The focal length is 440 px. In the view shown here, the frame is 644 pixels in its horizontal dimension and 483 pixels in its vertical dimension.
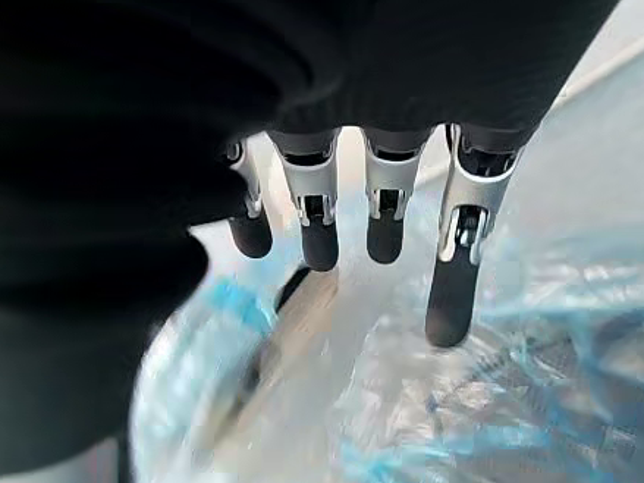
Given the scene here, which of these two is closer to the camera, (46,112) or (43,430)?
(46,112)

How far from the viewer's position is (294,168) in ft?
0.482

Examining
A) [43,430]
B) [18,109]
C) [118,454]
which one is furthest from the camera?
[118,454]

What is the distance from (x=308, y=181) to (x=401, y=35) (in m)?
0.091

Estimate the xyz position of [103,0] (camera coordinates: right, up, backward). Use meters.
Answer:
(-0.021, 0.023, -0.048)

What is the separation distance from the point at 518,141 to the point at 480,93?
30 millimetres

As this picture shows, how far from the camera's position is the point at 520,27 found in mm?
61

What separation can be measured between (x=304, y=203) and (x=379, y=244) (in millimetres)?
34

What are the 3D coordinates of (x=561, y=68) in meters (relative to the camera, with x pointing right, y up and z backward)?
(0.039, 0.028, -0.071)

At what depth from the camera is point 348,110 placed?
0.084 meters

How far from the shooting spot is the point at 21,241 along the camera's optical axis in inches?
2.18

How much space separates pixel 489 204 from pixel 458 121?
47mm

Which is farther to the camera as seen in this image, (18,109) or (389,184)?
(389,184)

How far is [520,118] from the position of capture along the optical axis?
0.084m

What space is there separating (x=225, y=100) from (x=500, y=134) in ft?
0.205

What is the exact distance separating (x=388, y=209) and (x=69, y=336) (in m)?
0.117

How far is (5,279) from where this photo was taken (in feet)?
0.185

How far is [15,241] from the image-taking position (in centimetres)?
5.5

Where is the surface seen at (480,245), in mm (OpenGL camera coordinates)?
(50, -1, -136)

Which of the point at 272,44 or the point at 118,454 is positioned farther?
the point at 118,454

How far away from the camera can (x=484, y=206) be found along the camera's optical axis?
126mm

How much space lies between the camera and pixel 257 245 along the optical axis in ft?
0.671

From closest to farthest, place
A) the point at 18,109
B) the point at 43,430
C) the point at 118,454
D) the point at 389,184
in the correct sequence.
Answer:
the point at 18,109, the point at 43,430, the point at 118,454, the point at 389,184
